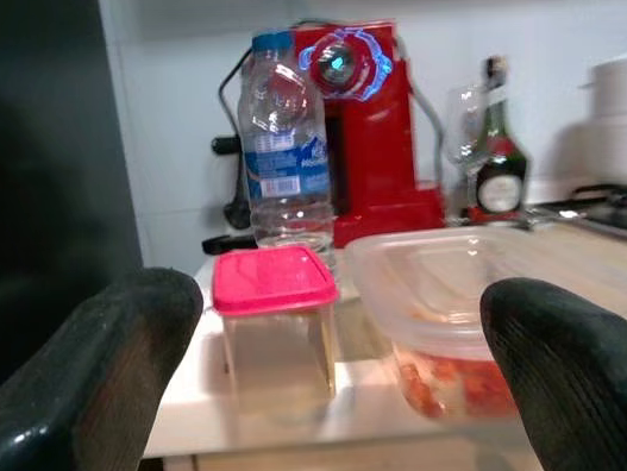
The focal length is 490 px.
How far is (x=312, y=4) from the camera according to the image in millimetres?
796

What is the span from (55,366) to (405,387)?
20.5cm

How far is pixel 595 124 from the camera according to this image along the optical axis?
685mm

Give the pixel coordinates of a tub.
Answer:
[475, 322]

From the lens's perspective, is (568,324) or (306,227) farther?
(306,227)

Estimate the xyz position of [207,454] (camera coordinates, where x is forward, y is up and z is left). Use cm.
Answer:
(28.4, -13.1, 6.3)

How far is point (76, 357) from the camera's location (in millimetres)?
61

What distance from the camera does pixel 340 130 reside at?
0.63m

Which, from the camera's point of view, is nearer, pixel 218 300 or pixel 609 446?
pixel 609 446

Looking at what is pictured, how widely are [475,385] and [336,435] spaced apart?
84 mm

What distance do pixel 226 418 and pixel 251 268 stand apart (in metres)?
0.08

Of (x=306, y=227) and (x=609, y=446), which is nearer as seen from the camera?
(x=609, y=446)

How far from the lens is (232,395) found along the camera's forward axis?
0.26 meters

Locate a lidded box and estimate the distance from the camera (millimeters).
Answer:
[276,320], 231 millimeters

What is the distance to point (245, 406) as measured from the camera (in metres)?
0.26

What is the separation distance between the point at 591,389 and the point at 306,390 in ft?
0.68

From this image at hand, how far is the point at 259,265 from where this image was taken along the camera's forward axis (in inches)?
10.42

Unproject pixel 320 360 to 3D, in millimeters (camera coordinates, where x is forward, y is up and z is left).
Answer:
(255, -66, -4)

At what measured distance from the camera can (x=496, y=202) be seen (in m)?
0.71
